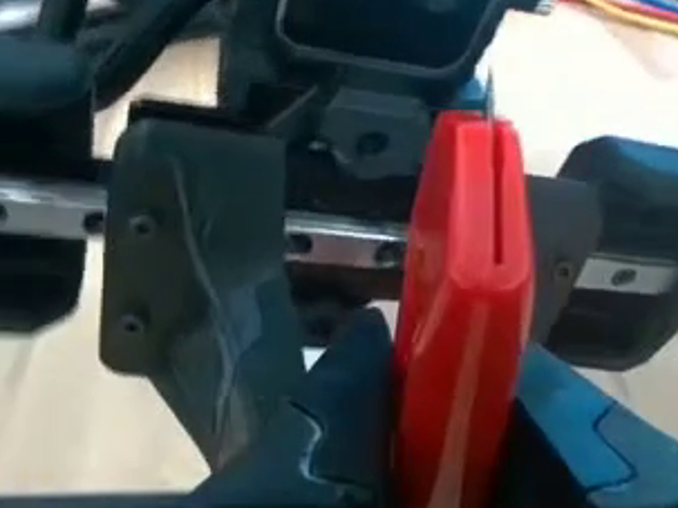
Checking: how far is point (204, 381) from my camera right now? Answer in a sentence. The distance between the lens and point (204, 381) is 131 mm.
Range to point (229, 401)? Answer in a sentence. The scene depth at point (229, 401) is 119 mm.
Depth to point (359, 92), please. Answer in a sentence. Point (359, 92) has a depth from the camera of 157 mm.
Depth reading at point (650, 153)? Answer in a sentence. In camera coordinates, point (650, 153) has a depth of 162 mm.
